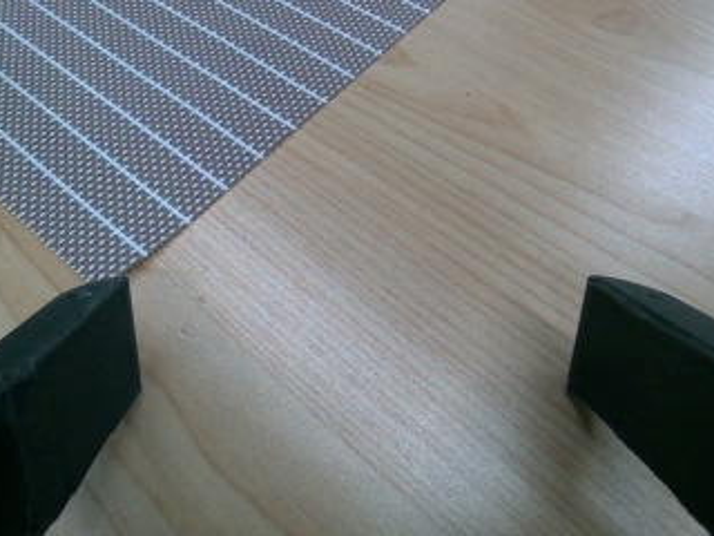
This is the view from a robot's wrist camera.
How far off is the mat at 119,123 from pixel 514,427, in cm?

12.0

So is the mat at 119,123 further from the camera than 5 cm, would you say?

yes

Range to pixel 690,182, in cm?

12.9

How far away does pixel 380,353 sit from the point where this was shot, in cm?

10.2

